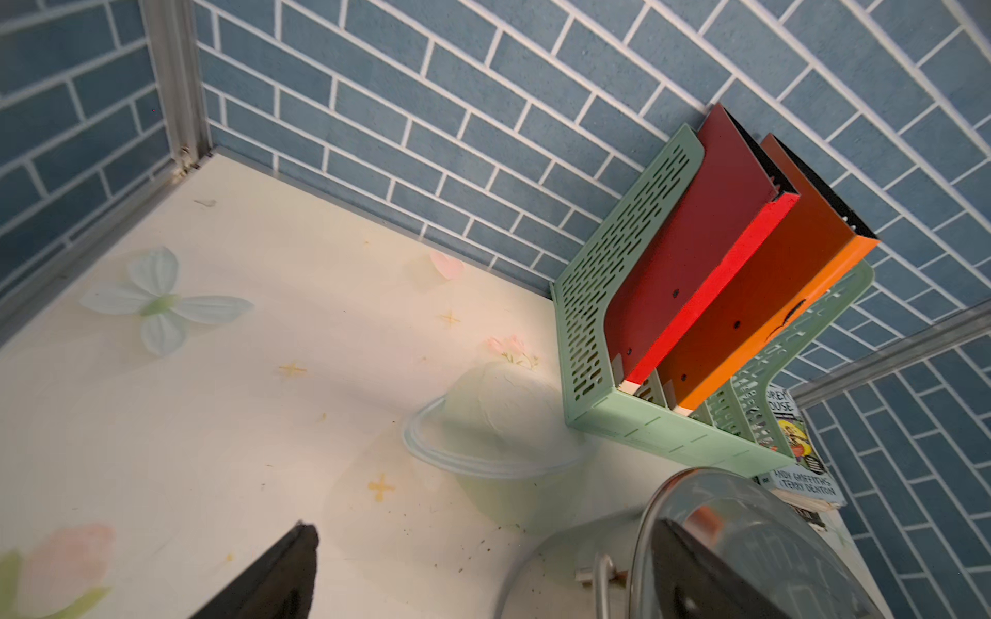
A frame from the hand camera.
to reach the orange folder at column 820, row 239 do the jaws go right?
Yes.
How much distance separates the camera from the orange folder at column 820, row 239, in inches? A rough figure will do. Number only.
11
From the wrist camera's point of view, how high or low is the orange folder at column 820, row 239 relative to the gripper's aim, in inches? A rough figure will do. Number only. Use signs: + is down.
-1
